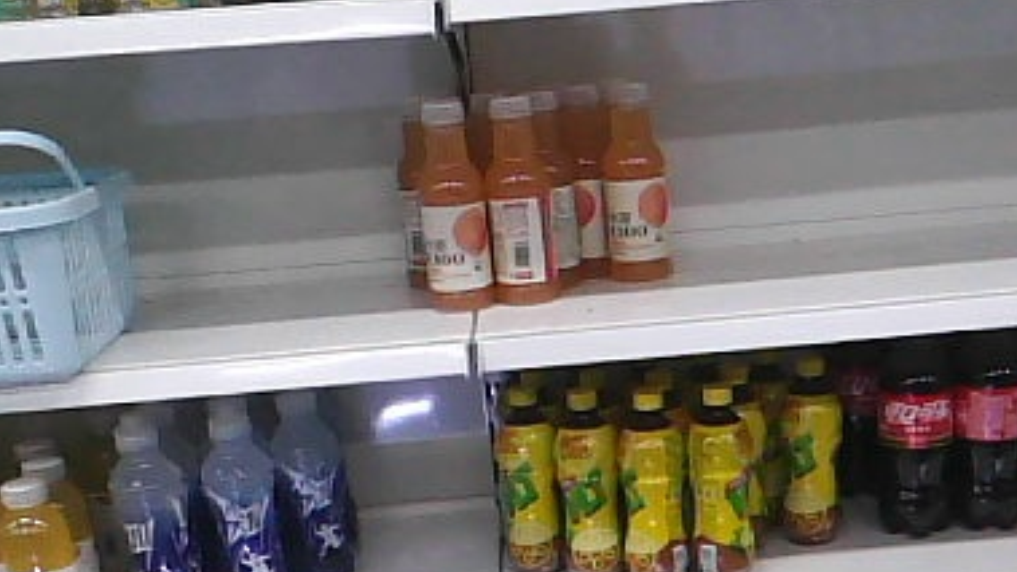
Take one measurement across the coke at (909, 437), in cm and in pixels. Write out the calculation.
Actual size ≈ 7.4 cm
Edges: (878, 437), (951, 437)
Apparent size = 951 − 878 = 73 px
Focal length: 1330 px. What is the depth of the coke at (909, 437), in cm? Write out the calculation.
Depth = focal length × actual size ÷ apparent size = 1330 × 7.4 ÷ 73 = 134.8 cm
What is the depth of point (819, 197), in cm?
151.5
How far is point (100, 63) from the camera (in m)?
1.435
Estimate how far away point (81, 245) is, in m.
1.177
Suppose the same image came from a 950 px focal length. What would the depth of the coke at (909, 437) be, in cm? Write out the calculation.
Depth = focal length × actual size ÷ apparent size = 950 × 7.4 ÷ 73 = 96.3 cm
